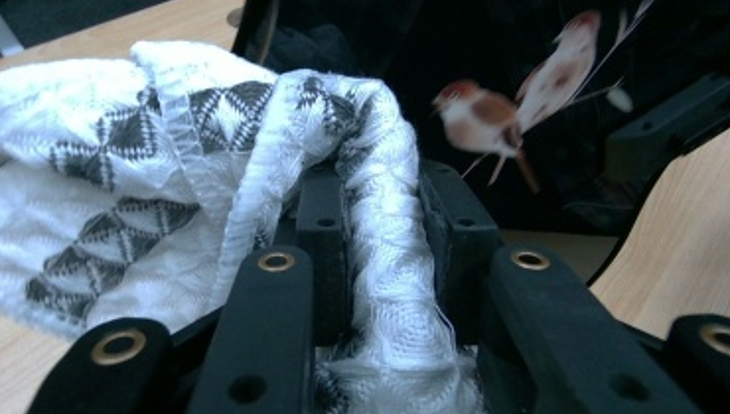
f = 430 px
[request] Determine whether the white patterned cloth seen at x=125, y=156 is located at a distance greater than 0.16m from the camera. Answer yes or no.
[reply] no
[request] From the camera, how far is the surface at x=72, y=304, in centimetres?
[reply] around 10.4cm
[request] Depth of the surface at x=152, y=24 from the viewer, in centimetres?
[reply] around 42.3cm
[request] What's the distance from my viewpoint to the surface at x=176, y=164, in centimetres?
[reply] around 9.6cm
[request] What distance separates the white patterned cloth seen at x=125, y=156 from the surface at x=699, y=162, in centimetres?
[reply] around 43.3cm
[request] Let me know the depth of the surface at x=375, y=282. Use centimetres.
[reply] around 8.6cm
